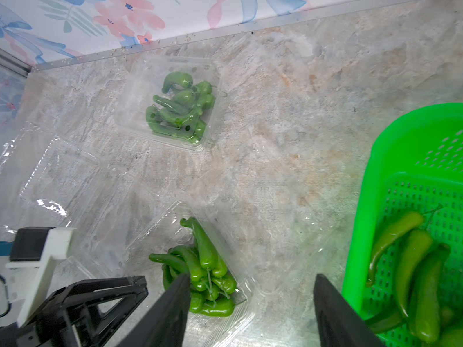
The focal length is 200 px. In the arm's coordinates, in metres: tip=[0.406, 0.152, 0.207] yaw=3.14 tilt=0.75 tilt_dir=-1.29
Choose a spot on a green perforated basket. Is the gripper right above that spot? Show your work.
Green perforated basket: at (410, 126)
Going straight down, the gripper lands at: (293, 246)
Error right in the image ≈ 0.120 m
Error up in the image ≈ 0.111 m
Image right, in the arm's axes = (cos(yaw), sin(yaw)) = (cos(3.14), sin(3.14)) = (-1.000, 0.002)
Image up, in the arm's axes = (-sin(yaw), cos(yaw)) = (-0.002, -1.000)
Move = error right · image right + error up · image up = 0.120 · (-1.000, 0.002) + 0.111 · (-0.002, -1.000) = (-0.120, -0.111) m
Target = tip + move = (0.406, 0.152) + (-0.120, -0.111) = (0.286, 0.041) m
Distance to move = √((-0.120)² + (-0.111)²) = 0.163 m
Lined up (within 0.02 m)? 0.163 ≥ 0.02, so no
